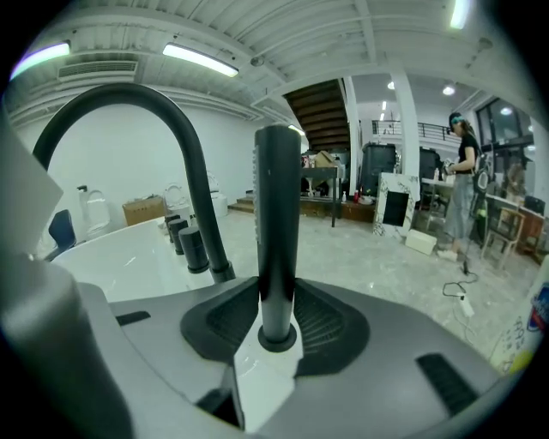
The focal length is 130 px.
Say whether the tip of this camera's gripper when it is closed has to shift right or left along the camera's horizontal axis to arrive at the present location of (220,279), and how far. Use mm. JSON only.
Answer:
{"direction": "left", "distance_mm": 70}

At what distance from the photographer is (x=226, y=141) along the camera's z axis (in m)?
2.751

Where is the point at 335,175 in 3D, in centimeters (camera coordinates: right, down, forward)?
(74.4, -54.0, 151.3)

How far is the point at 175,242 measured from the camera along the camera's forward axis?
0.848 feet

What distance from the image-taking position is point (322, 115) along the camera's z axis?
2.539 m

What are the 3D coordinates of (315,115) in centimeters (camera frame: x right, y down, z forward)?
(94.0, -254.0, 263.3)

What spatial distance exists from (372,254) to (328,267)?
52.0 centimetres

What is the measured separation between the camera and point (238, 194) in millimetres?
3348

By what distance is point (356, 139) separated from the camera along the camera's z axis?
187.0 centimetres

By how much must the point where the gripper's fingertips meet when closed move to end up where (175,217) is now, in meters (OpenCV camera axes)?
(-0.304, -0.054, 0.228)

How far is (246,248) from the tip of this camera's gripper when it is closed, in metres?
1.339

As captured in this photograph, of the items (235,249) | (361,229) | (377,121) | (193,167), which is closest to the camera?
(193,167)

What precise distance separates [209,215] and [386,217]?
5.924 feet

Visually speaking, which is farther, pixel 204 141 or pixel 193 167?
pixel 204 141

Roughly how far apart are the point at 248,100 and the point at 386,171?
3344mm

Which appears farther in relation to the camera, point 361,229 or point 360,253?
point 361,229

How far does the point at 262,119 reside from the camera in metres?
3.517

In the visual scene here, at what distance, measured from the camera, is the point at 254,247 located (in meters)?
1.387

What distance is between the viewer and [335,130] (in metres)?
2.833

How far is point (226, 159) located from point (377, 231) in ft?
10.807

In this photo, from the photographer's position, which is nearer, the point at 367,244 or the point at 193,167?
the point at 193,167

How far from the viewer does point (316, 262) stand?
3.549 feet

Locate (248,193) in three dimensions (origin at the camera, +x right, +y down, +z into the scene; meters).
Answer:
(-0.831, -0.703, 3.620)

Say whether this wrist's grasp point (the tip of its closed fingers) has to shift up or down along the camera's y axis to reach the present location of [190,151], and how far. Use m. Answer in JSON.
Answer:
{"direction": "up", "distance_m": 0.128}

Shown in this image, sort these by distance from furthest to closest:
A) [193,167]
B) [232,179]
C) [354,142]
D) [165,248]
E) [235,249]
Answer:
[232,179], [354,142], [235,249], [165,248], [193,167]

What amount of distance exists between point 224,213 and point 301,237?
1.714m

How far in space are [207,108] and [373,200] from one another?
3.771m
